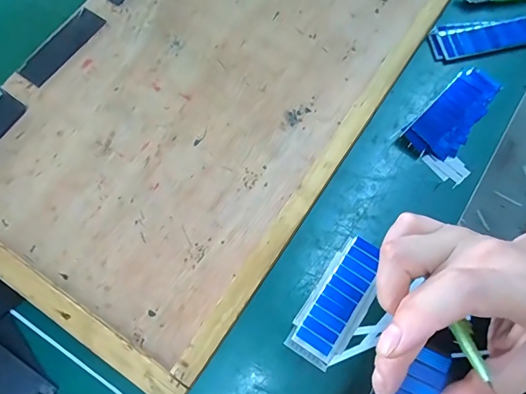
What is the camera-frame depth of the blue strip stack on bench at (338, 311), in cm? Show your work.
Opposite edges: (378, 249), (307, 360)
Real size across the line of sight ~ 9.8 cm
Size in pixels = sqrt((378 - 307)**2 + (360 - 249)**2) = 132 px
Focal length ~ 400 px
Depth = focal length * real size / size in pixels = 400 * 9.8 / 132 = 29.7 cm
